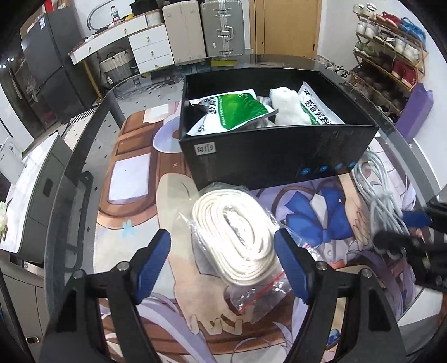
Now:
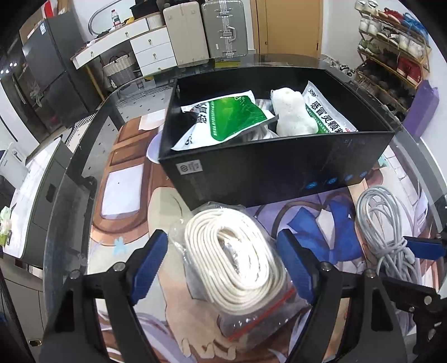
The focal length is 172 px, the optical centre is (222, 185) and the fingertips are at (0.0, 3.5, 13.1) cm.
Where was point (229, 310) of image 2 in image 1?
[237, 281]
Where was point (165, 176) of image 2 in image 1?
[173, 163]
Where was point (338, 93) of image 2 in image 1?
[330, 93]
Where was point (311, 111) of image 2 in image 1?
[305, 108]
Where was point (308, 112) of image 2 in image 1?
[303, 109]
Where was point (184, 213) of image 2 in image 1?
[192, 194]
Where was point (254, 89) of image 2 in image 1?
[255, 88]
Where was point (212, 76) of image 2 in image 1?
[217, 75]
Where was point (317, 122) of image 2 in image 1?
[310, 118]
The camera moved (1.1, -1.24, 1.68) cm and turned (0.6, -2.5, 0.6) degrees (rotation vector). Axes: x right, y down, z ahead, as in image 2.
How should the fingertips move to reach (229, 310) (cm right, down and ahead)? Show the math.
In image 1: (237, 281)
Lens distortion: too large to triangulate
Depth ≈ 9.1 cm
Right of the camera ≈ 0.5 cm
Down from the camera ≈ 8.1 cm
From the fingertips = (right, down, depth) − fingertips = (0.5, 8.1, 9.1) − (0.0, 3.5, 13.1) = (0.5, 4.6, -4.0) cm
If I closed now, would that point be between the fingertips? no
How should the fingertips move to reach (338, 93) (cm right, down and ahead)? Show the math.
In image 1: (330, 93)
Lens distortion: too large to triangulate
Depth ≈ 13.6 cm
Right of the camera ≈ 12.7 cm
Down from the camera ≈ -10.1 cm
From the fingertips = (right, down, depth) − fingertips = (12.7, -10.1, 13.6) − (0.0, 3.5, 13.1) = (12.7, -13.6, 0.5) cm
If I closed now, would that point be between the fingertips? no
